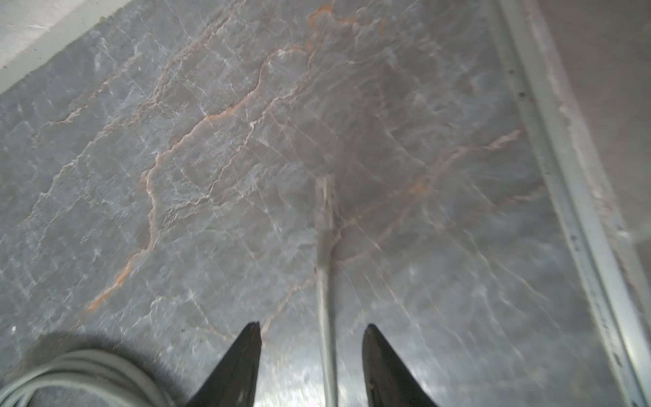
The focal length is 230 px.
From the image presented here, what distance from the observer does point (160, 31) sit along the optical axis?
0.473 ft

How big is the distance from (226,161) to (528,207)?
0.527ft

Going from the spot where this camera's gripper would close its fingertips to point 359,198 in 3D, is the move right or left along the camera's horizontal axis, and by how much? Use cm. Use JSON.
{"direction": "right", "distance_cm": 2.7}

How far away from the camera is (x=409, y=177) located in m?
0.119

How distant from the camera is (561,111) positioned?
0.106 meters

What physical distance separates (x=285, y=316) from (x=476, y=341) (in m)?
0.102

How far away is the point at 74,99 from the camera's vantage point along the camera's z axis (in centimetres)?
16.1

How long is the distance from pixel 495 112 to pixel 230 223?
15.2 cm

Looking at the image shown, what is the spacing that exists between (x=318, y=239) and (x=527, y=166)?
10.8 centimetres

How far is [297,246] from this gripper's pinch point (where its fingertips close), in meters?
0.048

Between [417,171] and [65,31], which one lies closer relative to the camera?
[417,171]

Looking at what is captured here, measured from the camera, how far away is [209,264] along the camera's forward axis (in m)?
0.145

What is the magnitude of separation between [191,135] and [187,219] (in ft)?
0.164

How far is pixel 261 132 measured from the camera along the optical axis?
0.439ft

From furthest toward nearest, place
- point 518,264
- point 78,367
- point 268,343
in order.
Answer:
point 78,367, point 268,343, point 518,264

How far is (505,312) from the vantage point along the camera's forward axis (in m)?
0.113

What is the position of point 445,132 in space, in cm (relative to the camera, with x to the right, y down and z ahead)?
(6.7, -3.3, 11.4)

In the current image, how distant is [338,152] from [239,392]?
0.105m

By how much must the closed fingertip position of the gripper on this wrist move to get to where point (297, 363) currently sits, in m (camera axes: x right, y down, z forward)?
(-0.008, 0.039, 0.042)

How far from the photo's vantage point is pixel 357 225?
0.411ft

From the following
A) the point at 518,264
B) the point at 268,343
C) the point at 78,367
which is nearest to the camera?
the point at 518,264

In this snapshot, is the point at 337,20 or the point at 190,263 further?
the point at 190,263

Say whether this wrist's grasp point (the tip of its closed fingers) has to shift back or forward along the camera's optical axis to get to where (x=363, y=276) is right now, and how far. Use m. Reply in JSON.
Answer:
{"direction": "forward", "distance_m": 0.032}

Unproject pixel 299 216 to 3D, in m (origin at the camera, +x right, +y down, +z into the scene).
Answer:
(-0.007, 0.007, 0.132)

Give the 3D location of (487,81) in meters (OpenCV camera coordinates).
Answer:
(0.085, -0.055, 0.110)

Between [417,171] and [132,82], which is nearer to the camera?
[417,171]

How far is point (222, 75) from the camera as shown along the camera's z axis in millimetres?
137
